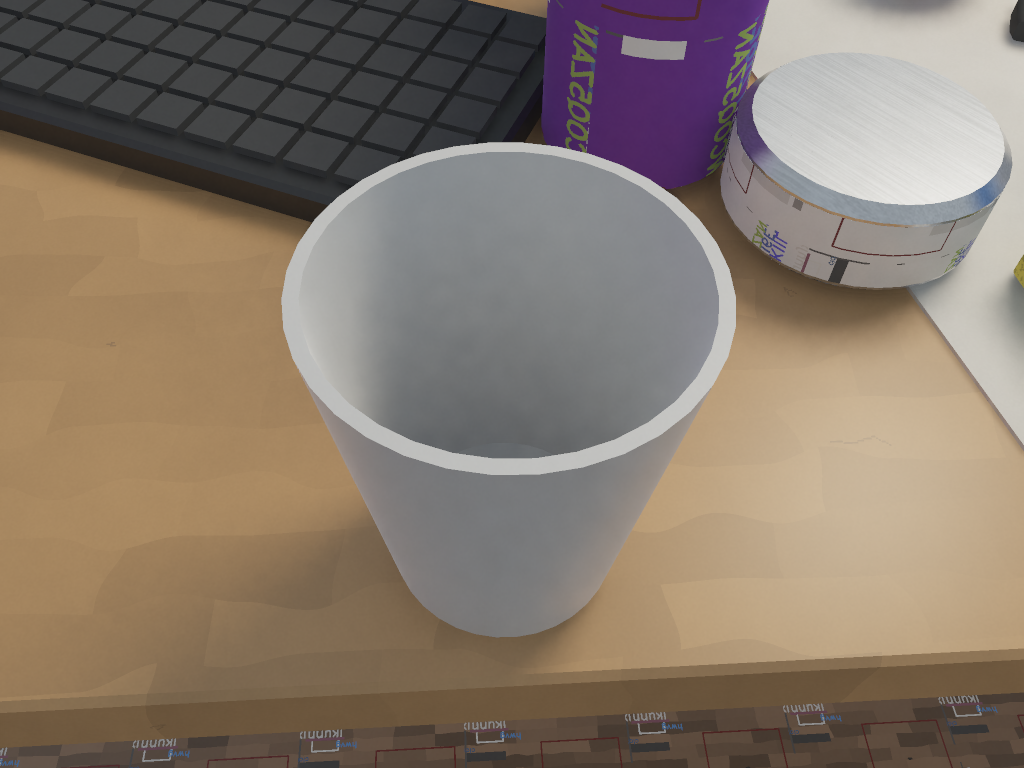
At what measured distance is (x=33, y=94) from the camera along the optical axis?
326 mm

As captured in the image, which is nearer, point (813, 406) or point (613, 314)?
point (613, 314)

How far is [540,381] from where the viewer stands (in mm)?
233

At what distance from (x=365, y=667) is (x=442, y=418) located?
0.063 m

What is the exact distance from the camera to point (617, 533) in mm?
184

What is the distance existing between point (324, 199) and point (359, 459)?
159 millimetres

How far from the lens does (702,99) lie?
11.33 inches

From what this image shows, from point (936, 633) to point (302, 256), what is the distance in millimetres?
173

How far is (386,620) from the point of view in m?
0.223

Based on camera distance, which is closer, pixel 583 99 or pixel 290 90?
pixel 583 99

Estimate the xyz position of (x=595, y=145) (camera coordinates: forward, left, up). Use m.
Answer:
(0.305, -0.028, 0.079)

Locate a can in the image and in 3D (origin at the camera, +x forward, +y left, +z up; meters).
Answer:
[863, 170], at (0.274, -0.104, 0.063)

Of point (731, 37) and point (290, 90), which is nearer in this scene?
point (731, 37)

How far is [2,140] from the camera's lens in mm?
332

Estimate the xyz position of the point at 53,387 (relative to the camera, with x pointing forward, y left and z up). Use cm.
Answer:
(26.5, 13.2, -0.1)

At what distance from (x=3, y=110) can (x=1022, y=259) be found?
13.61 inches

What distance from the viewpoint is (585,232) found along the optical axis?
198 millimetres

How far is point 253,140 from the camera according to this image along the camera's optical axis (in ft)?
1.011
